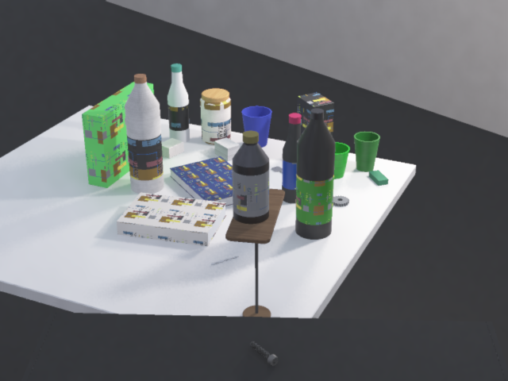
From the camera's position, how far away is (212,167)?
7.723 feet

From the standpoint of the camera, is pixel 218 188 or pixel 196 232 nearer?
pixel 196 232

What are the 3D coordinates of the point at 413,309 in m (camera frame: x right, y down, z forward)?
(0.589, 0.442, 3.210)

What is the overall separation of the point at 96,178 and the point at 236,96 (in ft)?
9.595

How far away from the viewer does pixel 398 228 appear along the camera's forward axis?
374.5 centimetres

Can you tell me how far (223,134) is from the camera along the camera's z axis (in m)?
2.531

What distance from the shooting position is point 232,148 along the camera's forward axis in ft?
8.001

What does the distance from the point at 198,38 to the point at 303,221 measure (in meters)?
4.323

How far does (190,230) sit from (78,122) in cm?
84.0

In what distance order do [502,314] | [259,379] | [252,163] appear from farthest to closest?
[502,314]
[252,163]
[259,379]

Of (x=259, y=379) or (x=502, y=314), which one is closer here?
(x=259, y=379)

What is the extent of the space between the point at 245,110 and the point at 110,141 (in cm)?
44.8

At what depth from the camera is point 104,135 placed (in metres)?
2.238

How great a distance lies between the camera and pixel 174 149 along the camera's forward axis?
246.7 centimetres

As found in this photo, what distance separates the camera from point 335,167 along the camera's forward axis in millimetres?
2321

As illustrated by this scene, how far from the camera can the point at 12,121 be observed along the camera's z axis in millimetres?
4835

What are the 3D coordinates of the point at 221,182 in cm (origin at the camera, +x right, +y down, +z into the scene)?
(-8.6, -2.0, 227.3)
